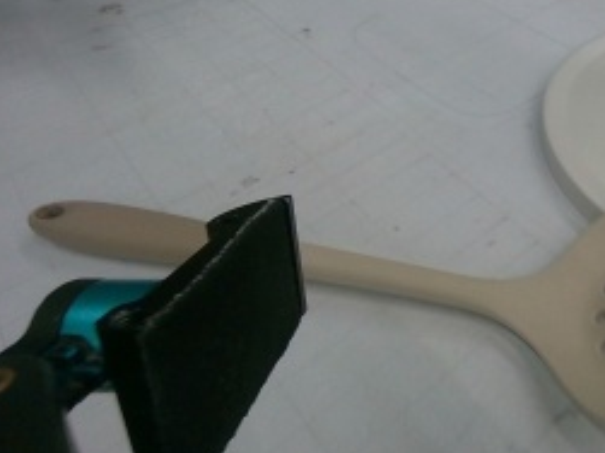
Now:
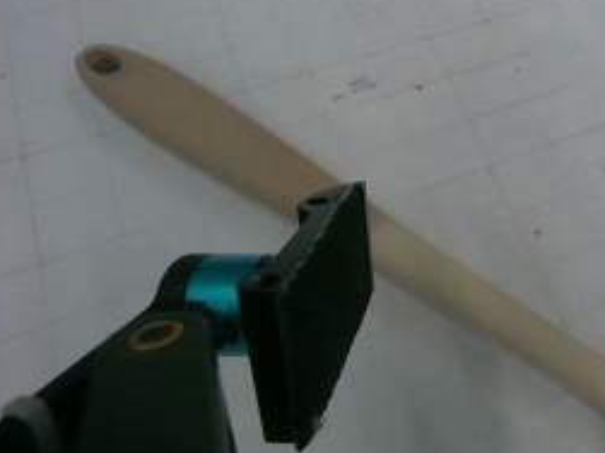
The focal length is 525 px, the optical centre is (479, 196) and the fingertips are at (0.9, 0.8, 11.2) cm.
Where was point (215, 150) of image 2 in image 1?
[145, 239]
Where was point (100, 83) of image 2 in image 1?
[49, 226]
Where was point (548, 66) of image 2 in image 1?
[379, 134]
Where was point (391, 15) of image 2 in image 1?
[262, 138]
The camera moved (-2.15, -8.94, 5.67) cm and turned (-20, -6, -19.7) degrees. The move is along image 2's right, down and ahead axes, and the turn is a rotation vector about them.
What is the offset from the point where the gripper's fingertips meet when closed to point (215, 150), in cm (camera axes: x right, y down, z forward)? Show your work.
In image 1: (145, 239)
Lens distortion: small
With the camera's turn undone = (145, 239) rotated by (20, 6, 19.7) degrees = (234, -51)
Parallax in y = -51 - 150 = -201 px
Pixels from centre = -51 - 196 = -247 px
Depth = (focal length * move down - pixels from centre * move ahead) / parallax = (525 * (-8.94) - (-247) * 5.67) / (-201) = (-4693.5 - (-1400.49)) / (-201) = -3293.01 / (-201) = 16.4 cm
Right of the camera = (x - centre x) * depth / focal length = (215 - 479) * 16.4 / 525 = -8.2 cm
Down from the camera = (y - centre y) * depth / focal length = (150 - 196) * 16.4 / 525 = -1.4 cm
From the fingertips = (right, down, depth) - fingertips = (-8.2, -1.4, 16.4) - (0.9, 0.8, 11.2) = (-9.1, -2.2, 5.2) cm
Between the fingers? no
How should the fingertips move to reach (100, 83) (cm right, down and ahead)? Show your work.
In image 1: (49, 226)
Lens distortion: small
With the camera's turn undone = (49, 226) rotated by (20, 6, 19.7) degrees = (147, -97)
Parallax in y = -97 - 83 = -180 px
Pixels from centre = -97 - 196 = -293 px
Depth = (focal length * move down - pixels from centre * move ahead) / parallax = (525 * (-8.94) - (-293) * 5.67) / (-180) = (-4693.5 - (-1661.31)) / (-180) = -3032.19 / (-180) = 16.8 cm
Right of the camera ~ -12.3 cm
Down from the camera ~ -3.7 cm
From the fingertips = (right, down, depth) - fingertips = (-12.3, -3.7, 16.8) - (0.9, 0.8, 11.2) = (-13.2, -4.5, 5.6) cm
Between the fingers? no
